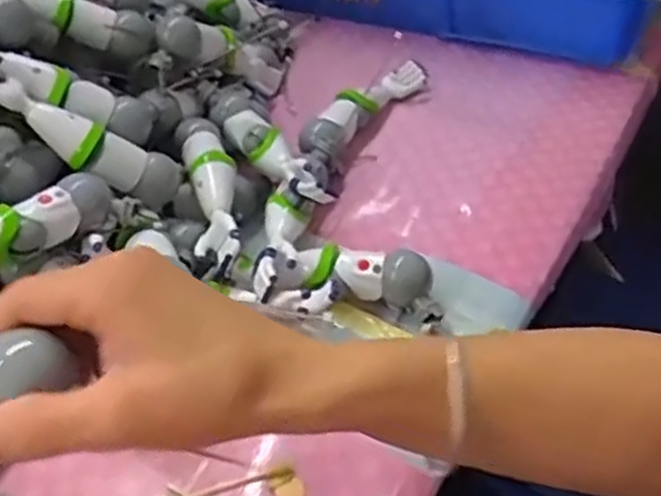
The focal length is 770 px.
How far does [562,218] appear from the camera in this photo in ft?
1.866

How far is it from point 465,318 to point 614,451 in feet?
0.546

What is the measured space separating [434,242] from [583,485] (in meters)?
0.231

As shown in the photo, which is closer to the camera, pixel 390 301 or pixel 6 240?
pixel 6 240

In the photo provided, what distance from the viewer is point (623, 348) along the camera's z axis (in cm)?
34.9

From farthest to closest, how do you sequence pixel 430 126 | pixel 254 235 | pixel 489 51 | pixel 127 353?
1. pixel 489 51
2. pixel 430 126
3. pixel 254 235
4. pixel 127 353

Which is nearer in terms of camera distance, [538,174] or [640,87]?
[538,174]

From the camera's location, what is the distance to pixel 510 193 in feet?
1.893

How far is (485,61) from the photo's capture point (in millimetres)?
710

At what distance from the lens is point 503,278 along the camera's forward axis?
1.715 feet

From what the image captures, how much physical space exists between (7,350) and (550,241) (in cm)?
38.7

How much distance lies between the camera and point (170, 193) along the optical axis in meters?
0.519

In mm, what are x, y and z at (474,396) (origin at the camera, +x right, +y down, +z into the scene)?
(58, 59, 312)

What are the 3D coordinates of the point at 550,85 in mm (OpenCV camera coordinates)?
(197, -146, 679)

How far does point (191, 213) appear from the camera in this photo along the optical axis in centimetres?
53.7

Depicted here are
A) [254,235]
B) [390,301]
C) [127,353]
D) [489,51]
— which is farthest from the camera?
[489,51]

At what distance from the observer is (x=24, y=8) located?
19.77 inches

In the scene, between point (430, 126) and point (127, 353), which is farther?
point (430, 126)

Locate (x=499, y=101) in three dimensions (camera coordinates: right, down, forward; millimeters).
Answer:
(148, -129, 665)

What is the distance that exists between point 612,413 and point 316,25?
55.4 centimetres

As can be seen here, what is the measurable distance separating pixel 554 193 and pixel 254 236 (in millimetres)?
228

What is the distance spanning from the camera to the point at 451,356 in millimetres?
314

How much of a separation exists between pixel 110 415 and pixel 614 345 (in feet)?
0.726
